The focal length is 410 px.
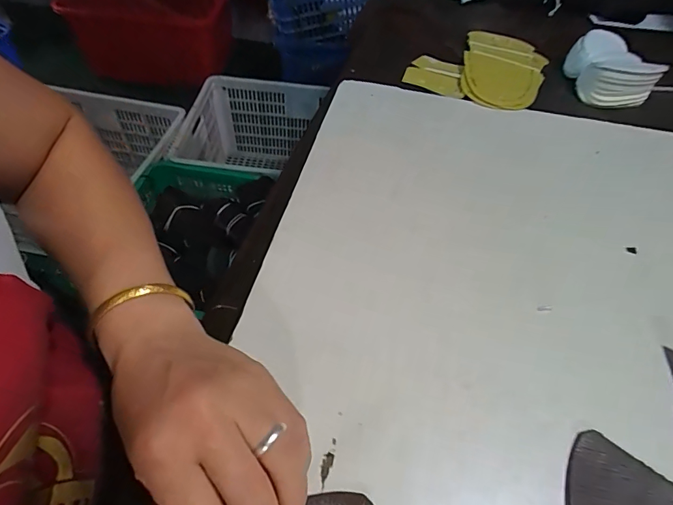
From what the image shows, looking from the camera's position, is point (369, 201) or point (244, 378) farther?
point (369, 201)

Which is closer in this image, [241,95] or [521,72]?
[521,72]

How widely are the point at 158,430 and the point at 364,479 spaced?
12.5 cm

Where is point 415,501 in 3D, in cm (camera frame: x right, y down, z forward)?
(4.6, 14.4, 23.5)

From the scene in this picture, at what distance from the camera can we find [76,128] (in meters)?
0.296

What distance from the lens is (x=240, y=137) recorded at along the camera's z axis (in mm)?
1511

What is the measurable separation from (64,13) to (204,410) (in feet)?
7.060

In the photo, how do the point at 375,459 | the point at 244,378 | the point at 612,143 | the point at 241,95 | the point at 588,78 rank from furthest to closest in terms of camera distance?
the point at 241,95 → the point at 588,78 → the point at 612,143 → the point at 375,459 → the point at 244,378

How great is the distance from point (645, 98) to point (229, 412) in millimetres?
633

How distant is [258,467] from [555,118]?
19.34 inches

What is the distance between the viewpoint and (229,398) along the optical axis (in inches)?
7.75

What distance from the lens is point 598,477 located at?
24.6cm

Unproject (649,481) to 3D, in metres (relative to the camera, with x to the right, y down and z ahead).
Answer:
(0.189, 0.139, 0.246)

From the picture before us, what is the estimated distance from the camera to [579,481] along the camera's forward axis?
24.5cm

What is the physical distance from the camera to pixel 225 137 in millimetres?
1484

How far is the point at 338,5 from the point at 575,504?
1614 mm

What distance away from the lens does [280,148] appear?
1545mm

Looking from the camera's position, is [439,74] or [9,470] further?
[439,74]

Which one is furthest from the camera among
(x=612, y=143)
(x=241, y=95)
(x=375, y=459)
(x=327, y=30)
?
(x=327, y=30)

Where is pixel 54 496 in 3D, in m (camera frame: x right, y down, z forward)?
(-0.153, 0.133, 0.221)

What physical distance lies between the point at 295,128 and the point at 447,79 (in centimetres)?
99.4

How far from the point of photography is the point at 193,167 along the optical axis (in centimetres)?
110.0

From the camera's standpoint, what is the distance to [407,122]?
1.571 feet
